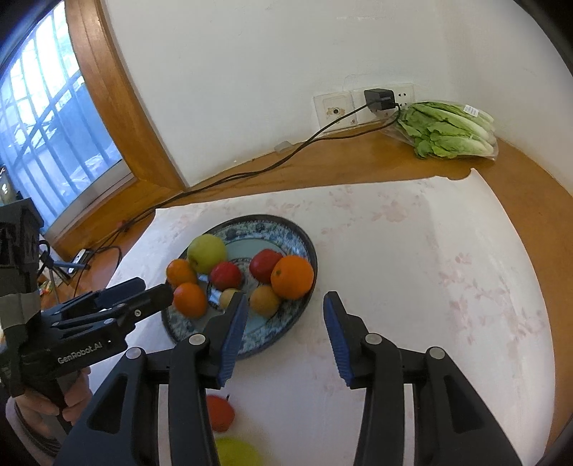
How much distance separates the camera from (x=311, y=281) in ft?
0.568

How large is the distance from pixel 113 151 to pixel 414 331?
0.890m

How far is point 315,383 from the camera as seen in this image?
0.458 feet

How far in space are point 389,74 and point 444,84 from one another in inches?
7.84

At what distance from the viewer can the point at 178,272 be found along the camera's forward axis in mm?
214

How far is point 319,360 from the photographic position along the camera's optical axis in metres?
0.152

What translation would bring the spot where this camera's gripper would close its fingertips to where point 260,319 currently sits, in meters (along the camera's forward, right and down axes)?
(0.055, -0.024, 0.032)

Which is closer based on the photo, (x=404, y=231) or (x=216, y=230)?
(x=404, y=231)

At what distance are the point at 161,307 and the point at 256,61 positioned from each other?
1.437ft

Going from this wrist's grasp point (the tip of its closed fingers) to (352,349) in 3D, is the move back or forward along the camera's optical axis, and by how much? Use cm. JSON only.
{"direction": "back", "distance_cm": 5.7}

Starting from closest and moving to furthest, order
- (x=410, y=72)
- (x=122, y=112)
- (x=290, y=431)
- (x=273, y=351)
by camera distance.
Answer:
(x=290, y=431)
(x=273, y=351)
(x=122, y=112)
(x=410, y=72)

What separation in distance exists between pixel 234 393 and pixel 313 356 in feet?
0.241

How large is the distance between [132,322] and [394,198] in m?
0.292

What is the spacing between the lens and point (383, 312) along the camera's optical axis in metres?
0.163

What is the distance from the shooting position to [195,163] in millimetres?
437

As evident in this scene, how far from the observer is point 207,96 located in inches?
13.71

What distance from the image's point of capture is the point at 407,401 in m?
0.108

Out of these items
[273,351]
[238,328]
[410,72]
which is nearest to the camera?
[238,328]

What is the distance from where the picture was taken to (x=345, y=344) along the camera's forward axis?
3.00 inches

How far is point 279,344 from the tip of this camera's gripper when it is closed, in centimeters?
6.4

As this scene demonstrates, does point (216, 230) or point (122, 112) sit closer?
point (216, 230)

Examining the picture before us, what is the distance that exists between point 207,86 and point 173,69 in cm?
8.4

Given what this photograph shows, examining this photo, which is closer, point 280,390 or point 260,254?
point 280,390

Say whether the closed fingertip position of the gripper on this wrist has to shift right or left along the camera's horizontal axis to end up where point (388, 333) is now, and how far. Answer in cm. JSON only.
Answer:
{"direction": "right", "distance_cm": 7.7}

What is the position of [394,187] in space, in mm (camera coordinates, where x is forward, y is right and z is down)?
(261, 141, -70)

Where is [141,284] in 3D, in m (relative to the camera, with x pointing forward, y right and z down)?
(0.190, -0.151, 0.044)

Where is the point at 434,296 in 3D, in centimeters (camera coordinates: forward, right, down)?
(15.3, 12.5, 4.7)
